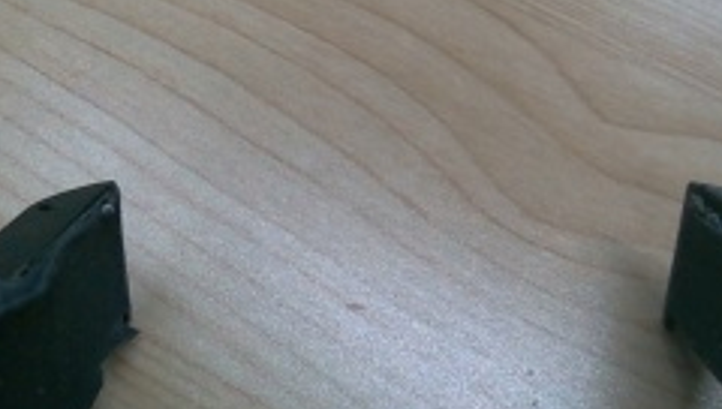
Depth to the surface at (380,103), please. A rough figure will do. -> around 121 millimeters
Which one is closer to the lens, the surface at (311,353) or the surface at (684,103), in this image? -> the surface at (311,353)
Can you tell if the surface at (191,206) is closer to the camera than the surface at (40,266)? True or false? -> false
